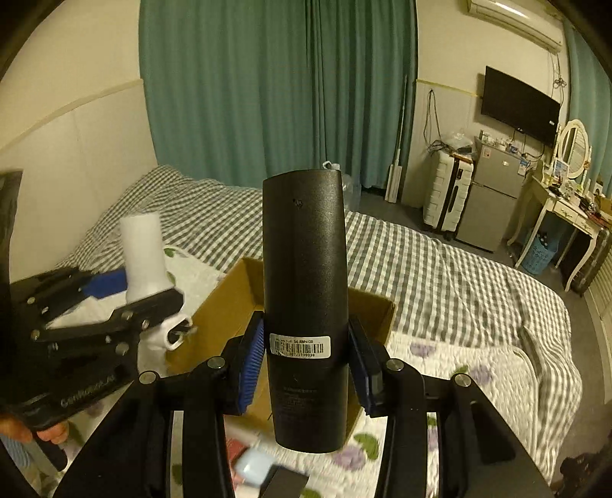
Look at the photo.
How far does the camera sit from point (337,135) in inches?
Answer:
79.7 inches
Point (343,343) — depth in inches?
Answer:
3.9 inches
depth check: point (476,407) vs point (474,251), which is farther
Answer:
point (474,251)
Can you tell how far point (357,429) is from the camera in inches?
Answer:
9.8 inches
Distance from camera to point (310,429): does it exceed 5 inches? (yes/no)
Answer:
no
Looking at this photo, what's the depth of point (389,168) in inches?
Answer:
77.6 inches
